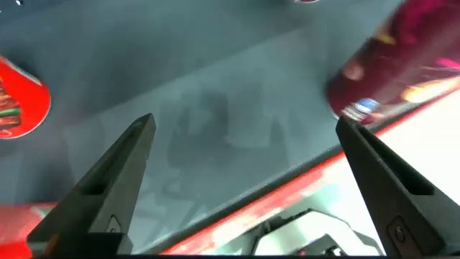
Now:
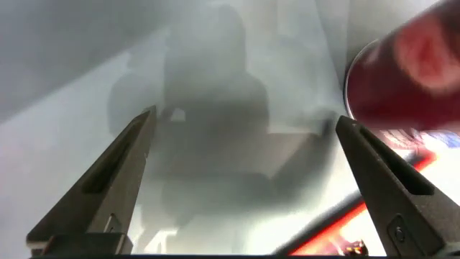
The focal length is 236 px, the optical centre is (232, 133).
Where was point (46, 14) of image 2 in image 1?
[173, 42]
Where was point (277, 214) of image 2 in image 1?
[295, 155]
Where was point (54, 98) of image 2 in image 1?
[172, 83]
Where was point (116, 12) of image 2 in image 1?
[210, 43]
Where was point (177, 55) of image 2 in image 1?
[242, 67]
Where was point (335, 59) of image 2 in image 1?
[329, 76]
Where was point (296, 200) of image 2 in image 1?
[306, 148]
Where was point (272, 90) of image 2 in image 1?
[293, 89]
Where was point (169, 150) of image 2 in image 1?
[233, 115]
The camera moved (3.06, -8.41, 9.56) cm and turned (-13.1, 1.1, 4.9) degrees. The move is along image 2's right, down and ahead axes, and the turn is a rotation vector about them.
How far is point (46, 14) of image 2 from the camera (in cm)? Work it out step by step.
Match in image 1: (173, 42)
Lens distortion: small
Without the rotation = (173, 42) rotated by (13.1, -1.1, -4.9) degrees = (149, -21)
Shift in x = 149 - 46 = 103 px
Pixels from centre = 149 - 232 = -83 px
Depth = (focal length * move right - pixels from centre * move ahead) / shift = (236 * 3.06 - (-83) * 9.56) / 103 = (722.16 - (-793.48)) / 103 = 1515.64 / 103 = 14.7 cm
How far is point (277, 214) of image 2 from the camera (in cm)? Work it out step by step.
Match in image 1: (295, 155)
Lens distortion: small
Without the rotation = (295, 155) rotated by (13.1, -1.1, -4.9) degrees = (290, 96)
Shift in y = 96 - 214 = -118 px
Pixels from centre = 96 - 133 = -37 px
Depth = (focal length * move down - pixels from centre * move ahead) / shift = (236 * (-8.41) - (-37) * 9.56) / (-118) = (-1984.76 - (-353.72)) / (-118) = -1631.04 / (-118) = 13.8 cm
